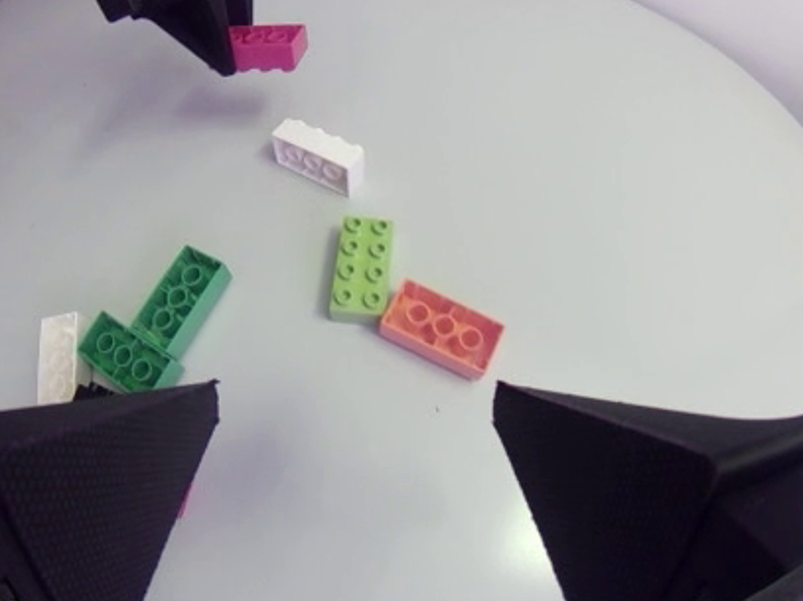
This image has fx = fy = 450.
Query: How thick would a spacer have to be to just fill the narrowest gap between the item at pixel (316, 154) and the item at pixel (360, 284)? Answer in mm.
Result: 31 mm.
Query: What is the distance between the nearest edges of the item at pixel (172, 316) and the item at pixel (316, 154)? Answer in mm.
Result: 87 mm.
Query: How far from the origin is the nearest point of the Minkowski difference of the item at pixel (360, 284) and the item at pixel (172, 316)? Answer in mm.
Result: 60 mm.
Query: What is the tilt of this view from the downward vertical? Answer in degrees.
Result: 24°.
